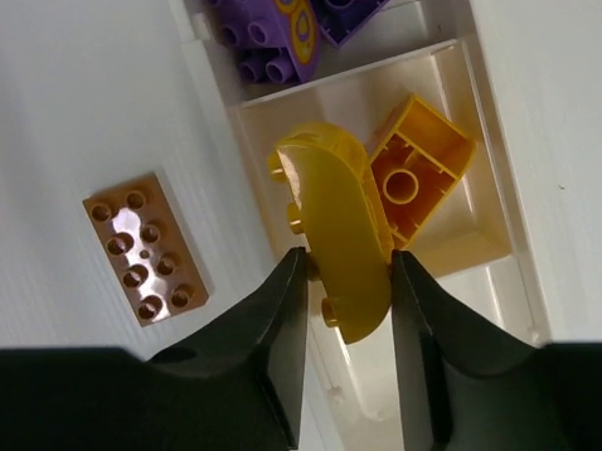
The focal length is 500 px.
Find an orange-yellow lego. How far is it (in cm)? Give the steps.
Position in the image: (416, 169)
Opposite edges: (373, 144), (444, 201)
Size in pixels = √((444 − 373)² + (201 − 144)²) = 91 px
Actual size ≈ 3.4 cm
Depth = focal length × actual size ÷ size in pixels = 500 × 3.4 ÷ 91 = 18.7 cm
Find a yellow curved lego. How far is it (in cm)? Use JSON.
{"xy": [335, 221], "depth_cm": 13.4}
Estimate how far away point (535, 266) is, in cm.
18.2
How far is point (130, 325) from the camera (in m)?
0.23
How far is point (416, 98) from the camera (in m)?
0.19
